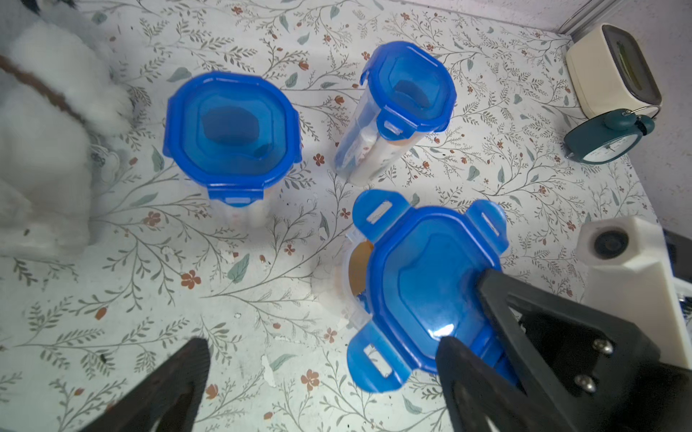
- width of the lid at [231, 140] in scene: 9 centimetres
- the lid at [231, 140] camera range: 16 centimetres
